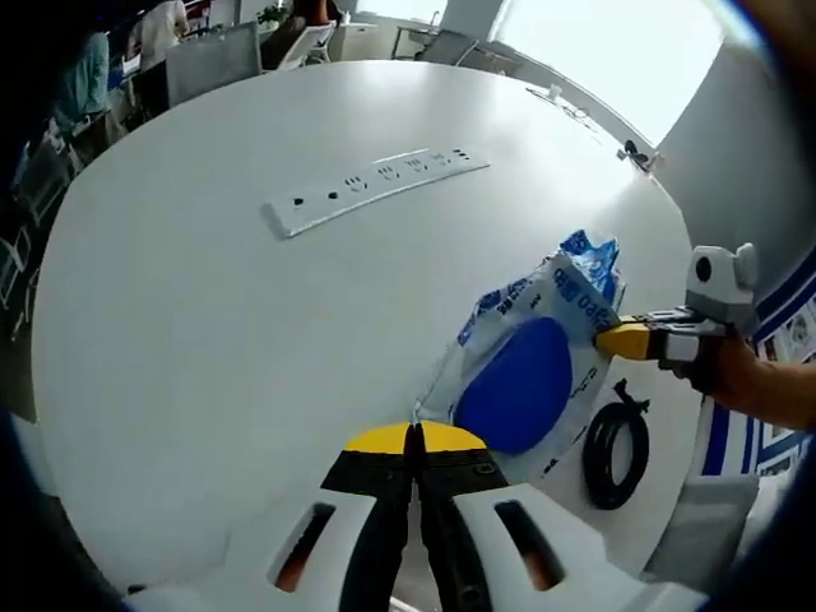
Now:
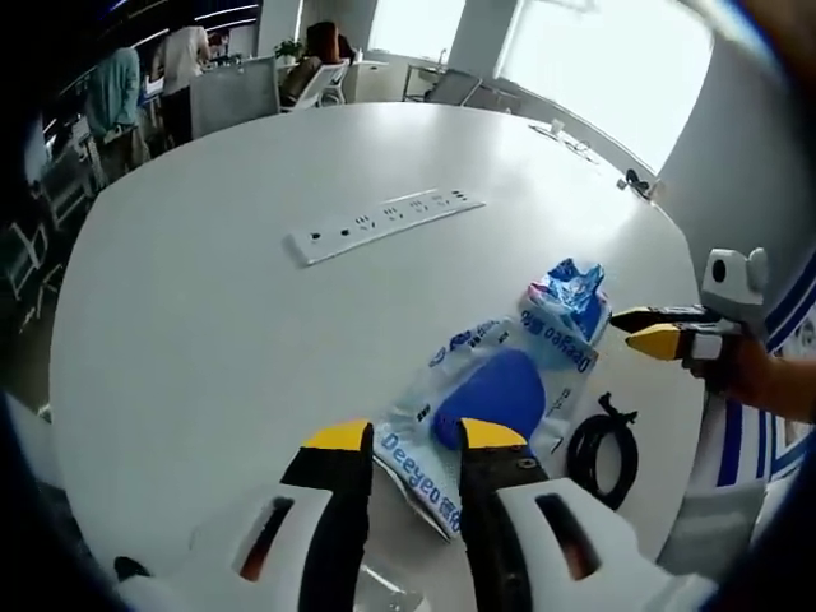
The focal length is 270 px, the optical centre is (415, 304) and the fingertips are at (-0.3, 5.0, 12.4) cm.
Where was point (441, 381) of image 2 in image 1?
[467, 361]
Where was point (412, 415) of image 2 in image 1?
[439, 403]
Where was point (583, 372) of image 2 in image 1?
[604, 354]
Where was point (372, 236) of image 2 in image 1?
[364, 200]
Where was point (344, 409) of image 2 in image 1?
[358, 397]
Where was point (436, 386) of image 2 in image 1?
[461, 368]
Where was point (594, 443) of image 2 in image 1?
[612, 432]
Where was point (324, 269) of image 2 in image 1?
[311, 238]
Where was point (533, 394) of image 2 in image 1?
[561, 373]
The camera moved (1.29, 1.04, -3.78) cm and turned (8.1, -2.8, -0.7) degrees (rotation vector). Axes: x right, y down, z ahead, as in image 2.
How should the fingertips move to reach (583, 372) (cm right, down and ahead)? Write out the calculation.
Same point in image 1: (604, 354)
Lens distortion: too large to triangulate
Depth ≈ 21.7 cm
Right of the camera ≈ 16.2 cm
Down from the camera ≈ 6.6 cm
Offset = (right, down, depth) - fingertips = (16.2, 6.6, 21.7) - (-0.3, 5.0, 12.4) = (16.5, 1.6, 9.3) cm
If I closed now, would that point be between the fingertips? no
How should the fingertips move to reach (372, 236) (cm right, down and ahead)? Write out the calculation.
Same point in image 1: (364, 200)
Lens distortion: small
Without the rotation = (364, 200) rotated by (-8.1, 2.8, 0.7) degrees = (380, 242)
Shift in x = 380 - 372 = 8 px, too small to triangulate
Depth ≈ 29.8 cm
Right of the camera ≈ -4.8 cm
Down from the camera ≈ -7.8 cm
Offset = (right, down, depth) - fingertips = (-4.8, -7.8, 29.8) - (-0.3, 5.0, 12.4) = (-4.5, -12.8, 17.4) cm
If I closed now, would that point be between the fingertips? no
